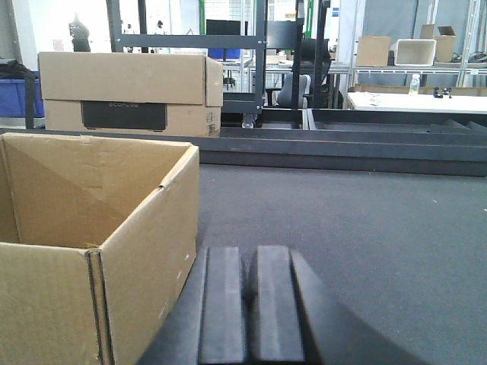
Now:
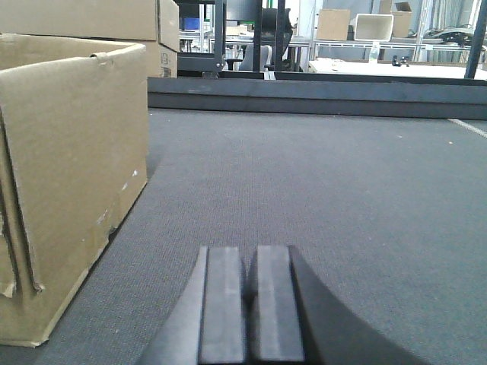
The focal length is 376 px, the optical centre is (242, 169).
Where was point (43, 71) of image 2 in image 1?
[129, 227]
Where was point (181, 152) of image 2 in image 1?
[225, 220]
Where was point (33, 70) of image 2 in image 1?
[123, 231]
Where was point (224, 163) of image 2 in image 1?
[264, 235]
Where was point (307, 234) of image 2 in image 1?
hidden
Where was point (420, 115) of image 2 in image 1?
[457, 173]
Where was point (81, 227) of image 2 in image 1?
[147, 328]
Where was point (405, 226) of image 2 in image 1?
[432, 318]
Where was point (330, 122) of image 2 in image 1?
[366, 183]
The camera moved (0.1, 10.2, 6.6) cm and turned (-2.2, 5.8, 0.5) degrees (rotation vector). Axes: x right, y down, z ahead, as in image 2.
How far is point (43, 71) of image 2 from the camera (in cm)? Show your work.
In image 1: (129, 227)
Lens distortion: small
Corrected for the turn = (129, 227) rotated by (2.2, -5.8, -0.5) degrees = (87, 215)
Parallax in y = 215 - 71 = 144 px
Pixels from centre = 215 - 169 = 46 px
Depth = (focal length * move down - pixels from centre * move ahead) / parallax = (376 * 10.2 - 46 * 6.6) / 144 = (3835.2 - 303.6) / 144 = 3531.6 / 144 = 24.5 cm
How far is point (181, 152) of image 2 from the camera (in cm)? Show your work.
In image 1: (225, 220)
Lens distortion: small
Corrected for the turn = (225, 220) rotated by (2.2, -5.8, -0.5) degrees = (187, 206)
Parallax in y = 206 - 152 = 54 px
Pixels from centre = 206 - 169 = 37 px
Depth = (focal length * move down - pixels from centre * move ahead) / parallax = (376 * 10.2 - 37 * 6.6) / 54 = (3835.2 - 244.2) / 54 = 3591 / 54 = 66.5 cm
